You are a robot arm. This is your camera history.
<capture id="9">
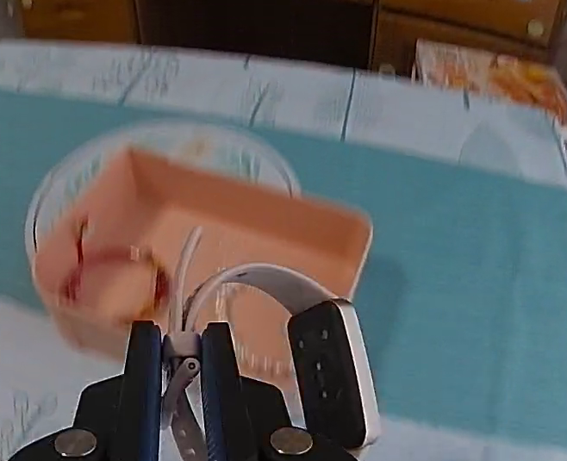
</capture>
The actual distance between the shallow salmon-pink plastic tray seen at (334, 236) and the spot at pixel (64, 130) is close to 26.4 centimetres.
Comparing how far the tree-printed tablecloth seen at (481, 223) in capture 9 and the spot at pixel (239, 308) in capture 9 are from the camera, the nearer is the spot at pixel (239, 308) in capture 9.
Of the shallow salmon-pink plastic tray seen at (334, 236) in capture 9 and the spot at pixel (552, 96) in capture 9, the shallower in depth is the shallow salmon-pink plastic tray seen at (334, 236) in capture 9.
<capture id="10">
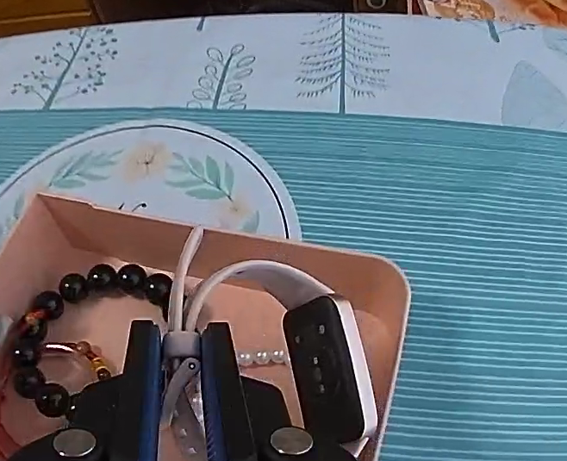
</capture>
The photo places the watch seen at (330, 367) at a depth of 13.3 centimetres.
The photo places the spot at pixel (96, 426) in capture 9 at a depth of 8.0 centimetres.
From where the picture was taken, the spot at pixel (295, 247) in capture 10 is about 20.9 centimetres away.
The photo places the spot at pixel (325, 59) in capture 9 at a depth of 103.6 centimetres.
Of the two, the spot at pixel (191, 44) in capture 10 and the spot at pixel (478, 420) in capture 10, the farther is the spot at pixel (191, 44) in capture 10.
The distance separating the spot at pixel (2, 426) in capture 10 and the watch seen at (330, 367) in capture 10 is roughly 16.8 centimetres.
